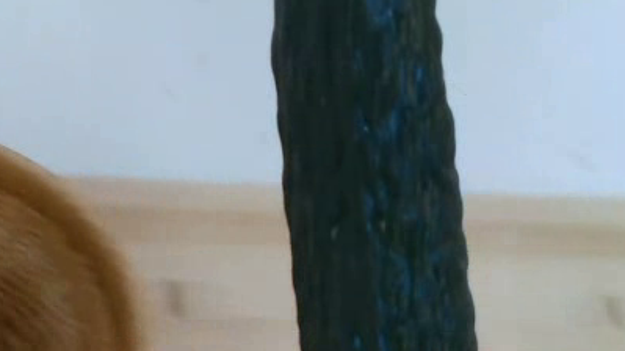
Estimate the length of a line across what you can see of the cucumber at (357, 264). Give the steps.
Physical span ≈ 2.8 cm
Edges: (293, 274), (465, 249)
Span in pixels = √((465 − 293)² + (274 − 249)²) = 174 px
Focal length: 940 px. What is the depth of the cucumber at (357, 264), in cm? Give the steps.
Depth = focal length × physical span ÷ span in pixels = 940 × 2.8 ÷ 174 = 15.1 cm
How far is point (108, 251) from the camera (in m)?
0.43
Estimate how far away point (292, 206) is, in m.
0.16
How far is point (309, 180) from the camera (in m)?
0.15
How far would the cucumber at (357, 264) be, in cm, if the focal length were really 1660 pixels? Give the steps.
Depth = focal length × physical span ÷ span in pixels = 1660 × 2.8 ÷ 174 = 26.7 cm
